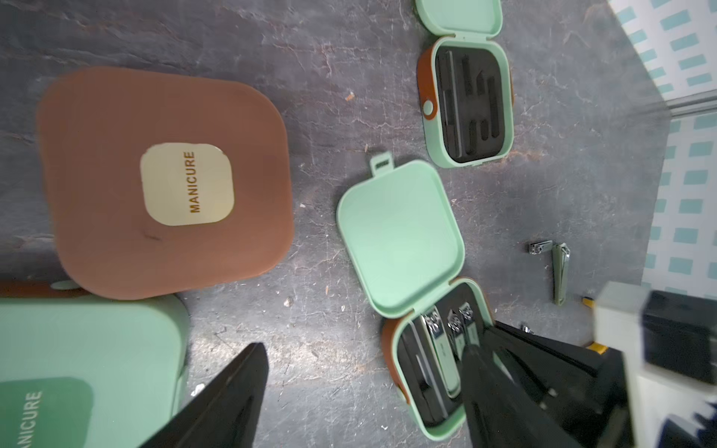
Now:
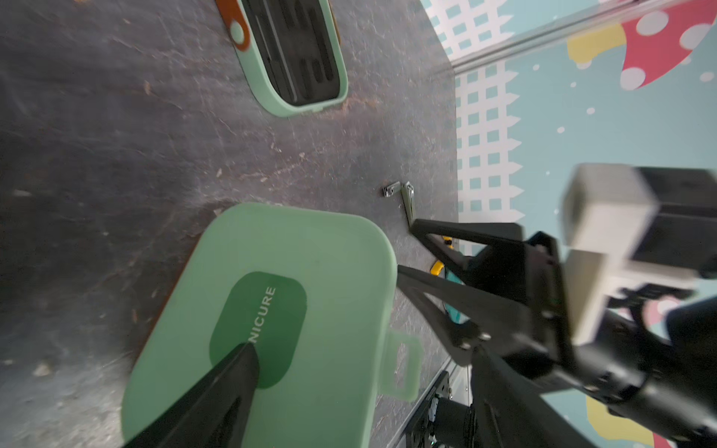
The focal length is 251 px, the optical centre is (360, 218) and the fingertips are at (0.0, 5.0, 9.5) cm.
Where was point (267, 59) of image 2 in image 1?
[444, 124]
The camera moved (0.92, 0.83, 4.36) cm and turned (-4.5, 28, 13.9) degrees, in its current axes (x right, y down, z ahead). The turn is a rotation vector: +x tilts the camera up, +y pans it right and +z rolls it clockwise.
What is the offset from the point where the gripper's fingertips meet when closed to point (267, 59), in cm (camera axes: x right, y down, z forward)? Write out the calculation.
Match in image 1: (444, 124)
Lens distortion: small
Corrected for the turn = (444, 124) rotated by (4.5, -28, -13.9) degrees = (292, 100)
Disparity in y = 100 - 59 = 41 px
Pixels from centre = 100 - 218 = -118 px
Depth = (focal length × move down - pixels from centre × move ahead) / disparity = (251 × 0.83 - (-118) × 4.36) / 41 = (208.33 - (-514.48)) / 41 = 722.81 / 41 = 17.6 cm
Right of the camera ≈ -6.6 cm
Down from the camera ≈ -10.5 cm
Offset = (right, down, depth) - fingertips = (-6.6, -10.5, 17.6) - (0.0, 5.0, 9.5) = (-6.6, -15.5, 8.1) cm
Between the fingers? no
